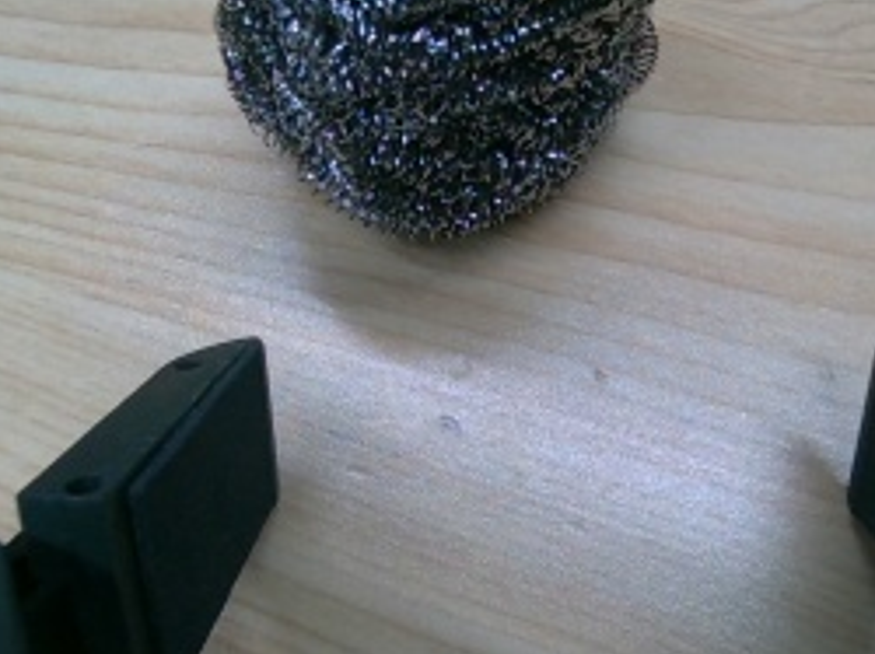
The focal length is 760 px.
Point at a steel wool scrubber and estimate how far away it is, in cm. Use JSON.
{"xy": [442, 61], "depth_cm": 9.0}
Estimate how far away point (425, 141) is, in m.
0.098
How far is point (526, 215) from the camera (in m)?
0.124
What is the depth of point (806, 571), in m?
0.099
